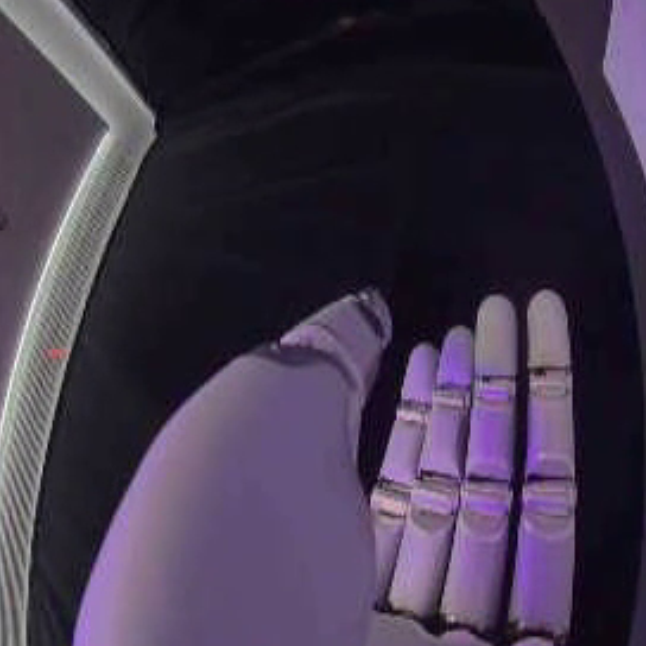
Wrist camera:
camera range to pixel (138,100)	55.4 inches
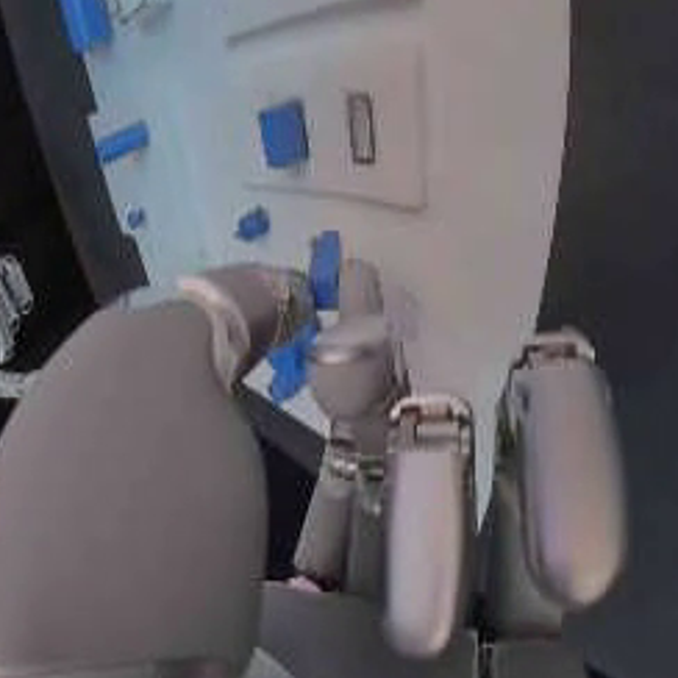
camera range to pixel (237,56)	6.9 inches
